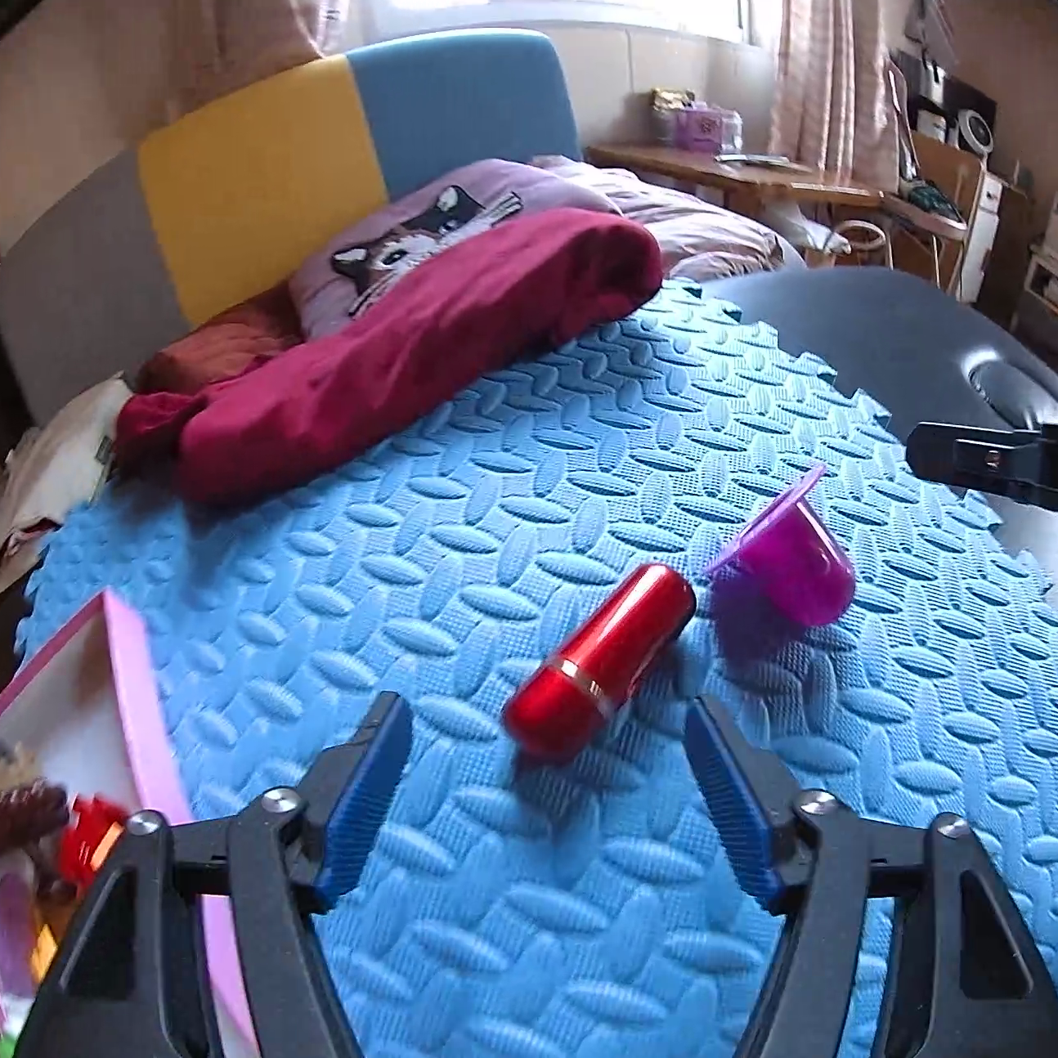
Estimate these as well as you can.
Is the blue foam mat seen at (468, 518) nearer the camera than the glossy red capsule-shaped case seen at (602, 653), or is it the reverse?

glossy red capsule-shaped case

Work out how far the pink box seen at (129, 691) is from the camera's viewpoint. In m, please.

0.141

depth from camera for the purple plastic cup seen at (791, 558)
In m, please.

0.146

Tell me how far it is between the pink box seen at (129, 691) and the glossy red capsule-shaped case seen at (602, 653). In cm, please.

17.9

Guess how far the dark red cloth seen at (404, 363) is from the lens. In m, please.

0.235

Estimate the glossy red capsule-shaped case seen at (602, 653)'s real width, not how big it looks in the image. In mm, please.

25

